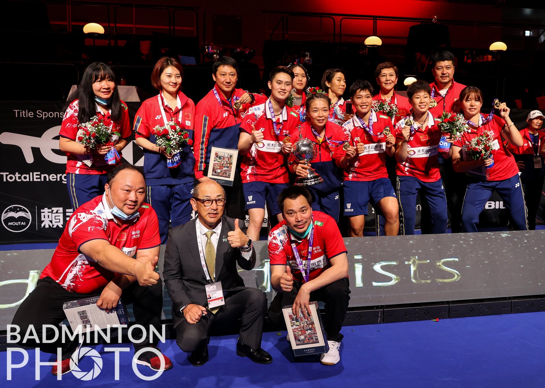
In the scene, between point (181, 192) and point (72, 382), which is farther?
point (181, 192)

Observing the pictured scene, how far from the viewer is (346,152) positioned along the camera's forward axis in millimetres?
4352

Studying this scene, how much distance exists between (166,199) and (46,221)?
286 cm

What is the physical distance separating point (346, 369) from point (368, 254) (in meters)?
1.03

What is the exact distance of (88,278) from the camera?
9.87 feet

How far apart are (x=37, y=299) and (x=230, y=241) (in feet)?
4.16

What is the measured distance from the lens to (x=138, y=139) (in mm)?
4121

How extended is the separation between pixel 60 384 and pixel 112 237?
3.06 feet

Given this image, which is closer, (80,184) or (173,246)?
(173,246)

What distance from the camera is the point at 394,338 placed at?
3494 mm

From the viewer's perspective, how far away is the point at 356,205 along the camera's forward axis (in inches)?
185

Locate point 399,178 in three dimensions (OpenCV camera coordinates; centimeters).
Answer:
(133, -16, 486)

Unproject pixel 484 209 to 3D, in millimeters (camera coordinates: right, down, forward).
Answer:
(3263, 241, 7117)

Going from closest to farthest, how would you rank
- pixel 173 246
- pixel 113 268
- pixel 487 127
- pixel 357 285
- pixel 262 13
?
pixel 113 268
pixel 173 246
pixel 357 285
pixel 487 127
pixel 262 13

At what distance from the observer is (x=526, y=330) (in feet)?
11.8

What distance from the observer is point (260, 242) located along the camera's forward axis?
3676 millimetres

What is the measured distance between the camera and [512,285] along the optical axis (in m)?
3.98

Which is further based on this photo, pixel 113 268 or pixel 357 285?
pixel 357 285

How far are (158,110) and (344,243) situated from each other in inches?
81.1

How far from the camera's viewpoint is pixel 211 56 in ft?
27.5

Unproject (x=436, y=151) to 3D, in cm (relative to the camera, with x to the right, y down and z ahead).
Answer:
(169, -44, 478)

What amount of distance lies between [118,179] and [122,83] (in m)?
5.25

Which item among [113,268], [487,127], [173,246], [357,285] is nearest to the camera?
[113,268]
